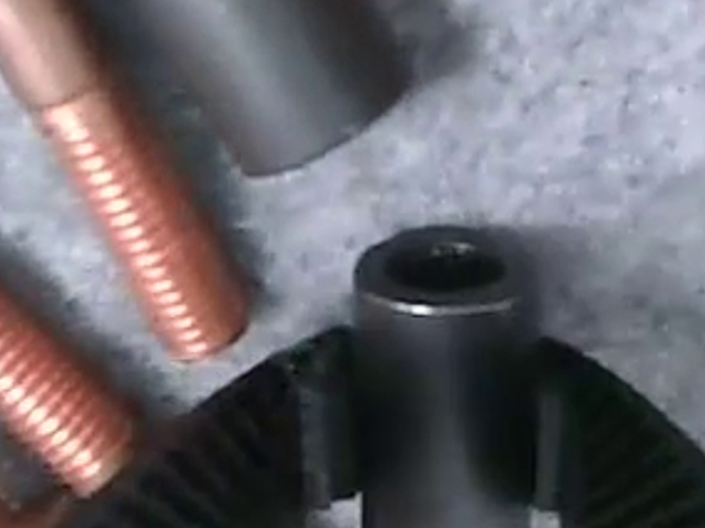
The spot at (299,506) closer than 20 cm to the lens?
yes
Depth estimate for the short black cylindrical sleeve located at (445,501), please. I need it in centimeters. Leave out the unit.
11.3
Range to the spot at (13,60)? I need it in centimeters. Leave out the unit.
10.0
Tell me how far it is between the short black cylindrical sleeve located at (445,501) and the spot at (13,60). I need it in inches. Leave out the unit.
2.3
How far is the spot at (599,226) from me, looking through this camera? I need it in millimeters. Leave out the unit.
121
